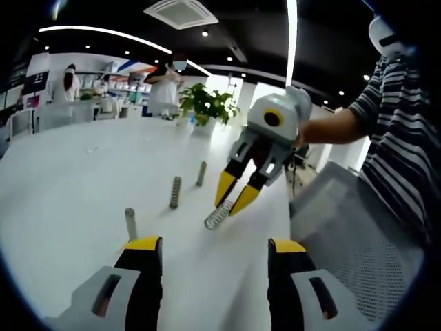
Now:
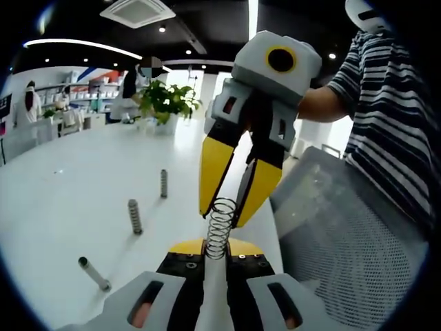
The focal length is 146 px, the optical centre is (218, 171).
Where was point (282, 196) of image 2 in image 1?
[300, 203]
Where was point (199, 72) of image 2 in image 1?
[239, 80]
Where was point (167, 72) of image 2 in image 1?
[207, 76]
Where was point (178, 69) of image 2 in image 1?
[218, 75]
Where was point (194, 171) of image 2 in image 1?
hidden
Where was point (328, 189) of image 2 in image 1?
[339, 201]
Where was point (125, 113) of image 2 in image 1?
[165, 109]
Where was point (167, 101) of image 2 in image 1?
[208, 105]
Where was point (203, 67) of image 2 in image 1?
[243, 75]
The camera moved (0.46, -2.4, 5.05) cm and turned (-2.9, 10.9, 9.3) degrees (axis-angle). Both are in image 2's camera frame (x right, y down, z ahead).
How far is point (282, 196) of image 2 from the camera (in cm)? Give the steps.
Match in image 1: (300, 203)
Lens distortion: too large to triangulate
Estimated depth ≈ 33.2 cm
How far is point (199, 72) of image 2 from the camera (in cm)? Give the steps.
Match in image 1: (239, 80)
Lens distortion: too large to triangulate
Estimated depth ≈ 430.5 cm
